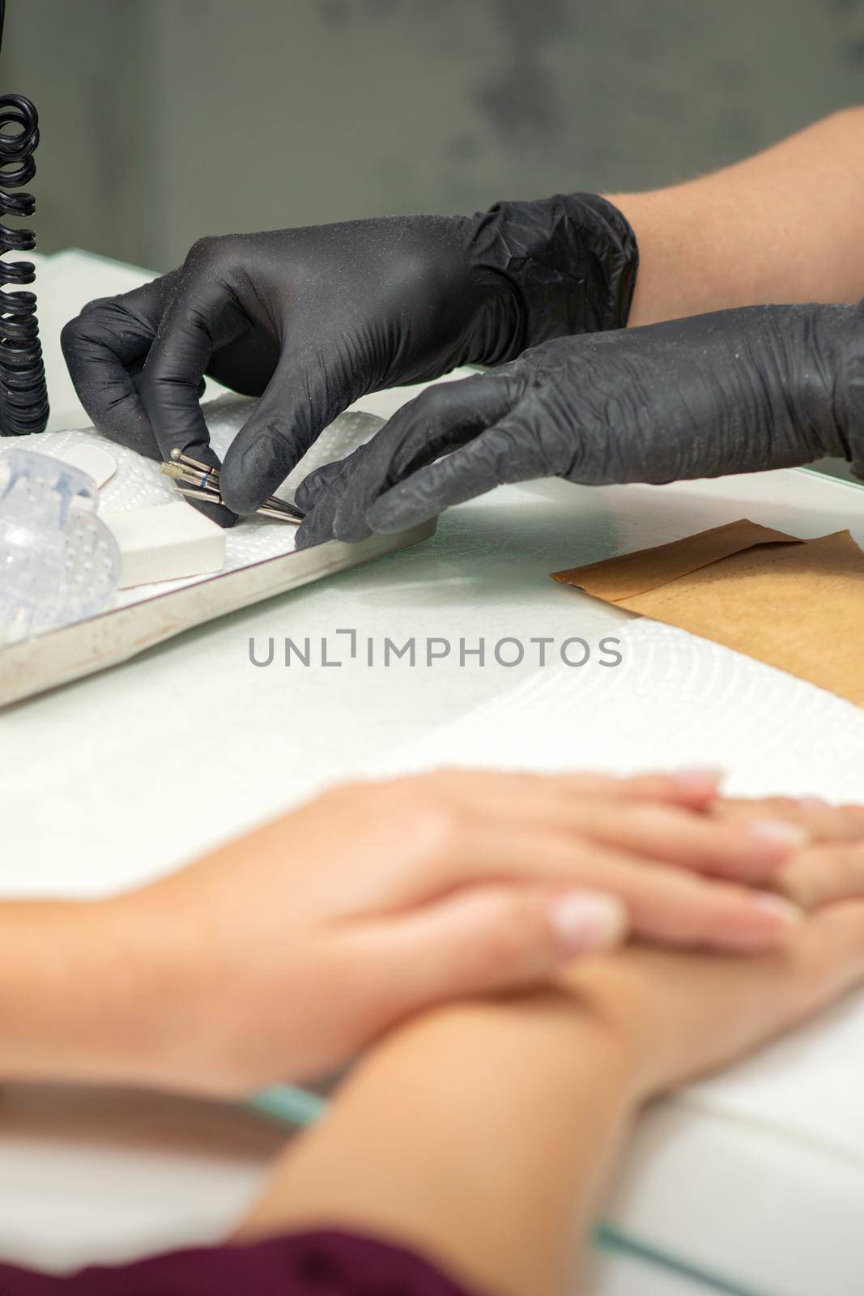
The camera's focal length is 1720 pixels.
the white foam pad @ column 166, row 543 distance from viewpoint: 478 mm
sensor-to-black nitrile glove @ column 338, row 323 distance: 551 mm
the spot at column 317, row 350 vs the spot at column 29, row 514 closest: the spot at column 29, row 514
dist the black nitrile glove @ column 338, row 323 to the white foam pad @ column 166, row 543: 113 mm
